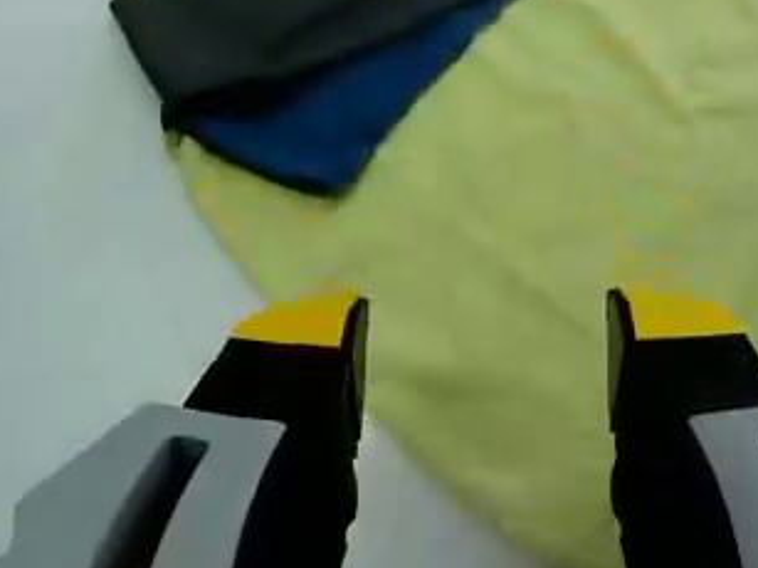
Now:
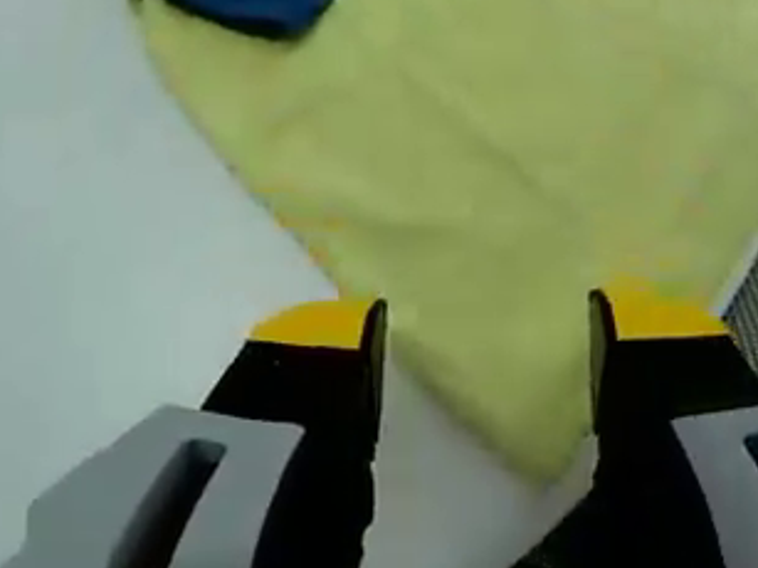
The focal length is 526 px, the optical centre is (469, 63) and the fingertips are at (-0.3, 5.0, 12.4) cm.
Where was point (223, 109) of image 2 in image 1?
[272, 265]
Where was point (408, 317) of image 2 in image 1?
[463, 460]
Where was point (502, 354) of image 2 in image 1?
[553, 490]
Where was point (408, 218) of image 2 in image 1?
[457, 370]
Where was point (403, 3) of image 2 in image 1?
[445, 155]
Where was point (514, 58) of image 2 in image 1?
[556, 205]
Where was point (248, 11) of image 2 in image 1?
[290, 165]
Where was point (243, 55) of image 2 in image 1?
[288, 211]
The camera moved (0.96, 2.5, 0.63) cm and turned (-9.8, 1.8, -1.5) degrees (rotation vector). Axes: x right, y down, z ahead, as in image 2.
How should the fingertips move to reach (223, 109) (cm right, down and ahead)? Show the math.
Match in image 1: (272, 265)
Lens distortion: too large to triangulate
Estimated depth ≈ 18.0 cm
Right of the camera ≈ -9.2 cm
Down from the camera ≈ 1.7 cm
From the fingertips = (right, down, depth) - fingertips = (-9.2, 1.7, 18.0) - (-0.3, 5.0, 12.4) = (-8.9, -3.3, 5.6) cm
Between the fingers? no
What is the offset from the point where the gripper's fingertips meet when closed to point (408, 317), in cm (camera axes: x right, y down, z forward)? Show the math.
Match in image 1: (463, 460)
Lens distortion: too large to triangulate
Estimated depth ≈ 14.3 cm
Right of the camera ≈ -1.8 cm
Down from the camera ≈ 7.6 cm
From the fingertips = (right, down, depth) - fingertips = (-1.8, 7.6, 14.3) - (-0.3, 5.0, 12.4) = (-1.5, 2.6, 1.9) cm
Between the fingers? no
